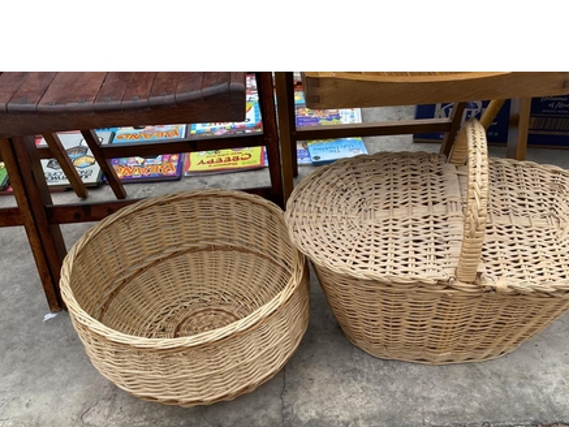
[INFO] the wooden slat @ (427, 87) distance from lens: 1.10 m
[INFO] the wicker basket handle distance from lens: 1.10 m
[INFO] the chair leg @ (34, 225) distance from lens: 1.43 m
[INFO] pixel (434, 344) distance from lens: 1.34 m
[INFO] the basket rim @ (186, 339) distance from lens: 1.15 m
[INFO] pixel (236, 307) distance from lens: 1.53 m
